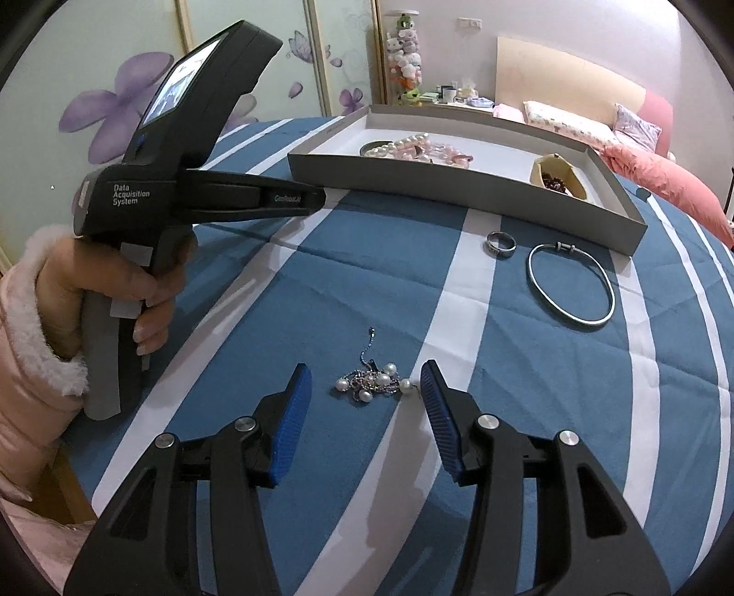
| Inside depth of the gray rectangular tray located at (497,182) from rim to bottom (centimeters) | 3.2 centimeters |
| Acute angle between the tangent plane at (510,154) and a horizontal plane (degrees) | 2 deg |
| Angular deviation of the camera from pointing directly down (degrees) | 40 deg |
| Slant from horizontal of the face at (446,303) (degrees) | 0 deg |
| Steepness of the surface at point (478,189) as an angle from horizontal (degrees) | 87 deg |
